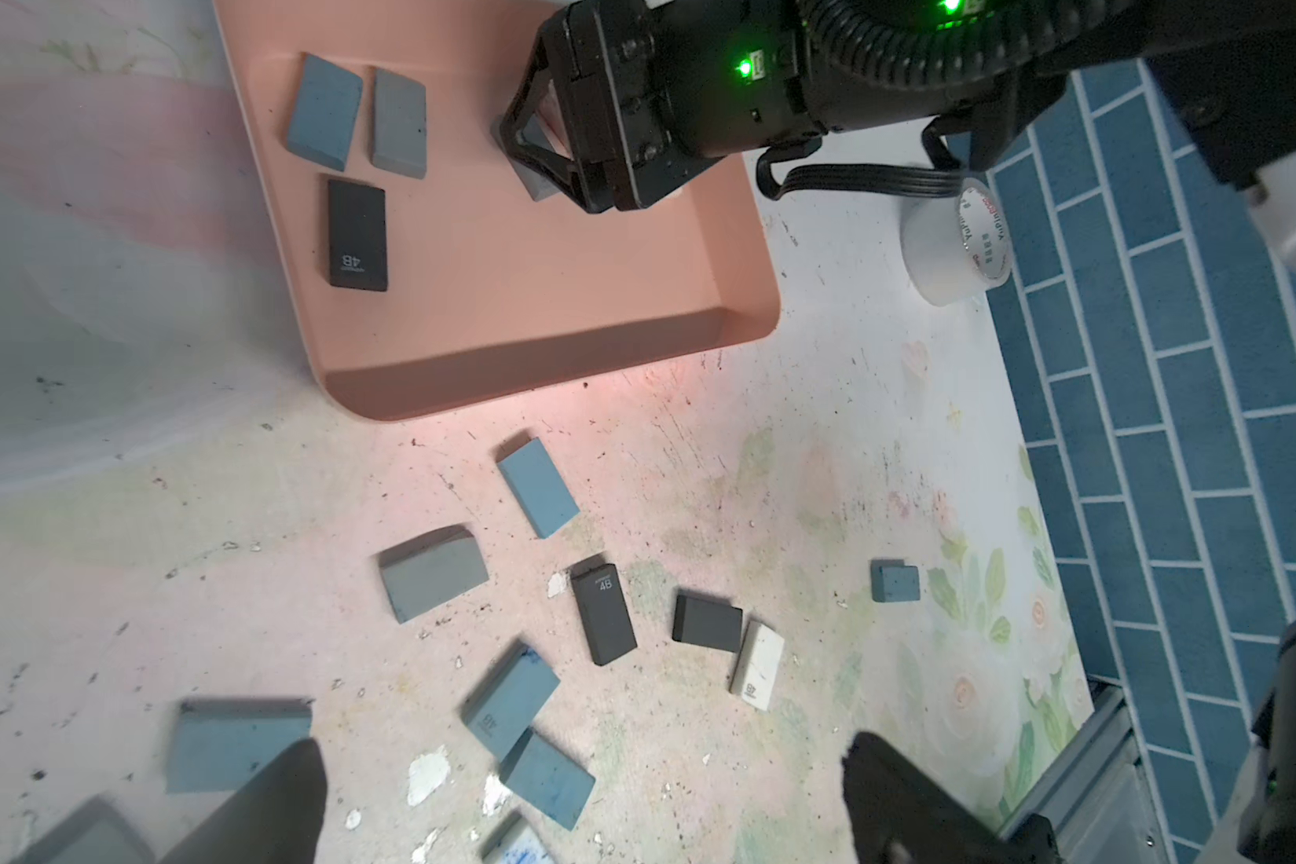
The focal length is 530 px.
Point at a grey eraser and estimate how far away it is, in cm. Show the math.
Pixel: (400, 100)
Opposite edges: (399, 75), (399, 173)
Apparent span = 173 - 75 = 98 px
Physical span ≈ 5.0 cm
Depth = focal length · physical span / apparent span = 530 · 5.0 / 98 = 27.0 cm
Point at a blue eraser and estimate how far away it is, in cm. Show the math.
Pixel: (321, 126)
Opposite edges: (313, 161), (335, 65)
Apparent span = √((335 - 313)² + (161 - 65)²) = 98 px
Physical span ≈ 4.8 cm
Depth = focal length · physical span / apparent span = 530 · 4.8 / 98 = 26.0 cm
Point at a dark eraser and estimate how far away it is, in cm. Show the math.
Pixel: (358, 202)
Opposite edges: (357, 183), (358, 288)
Apparent span = √((358 - 357)² + (288 - 183)²) = 105 px
Physical span ≈ 4.8 cm
Depth = focal length · physical span / apparent span = 530 · 4.8 / 105 = 24.2 cm
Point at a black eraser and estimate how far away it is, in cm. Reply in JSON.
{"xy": [708, 620], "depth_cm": 31.4}
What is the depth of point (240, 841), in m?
0.070
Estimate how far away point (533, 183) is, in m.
0.295
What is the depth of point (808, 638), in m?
0.363
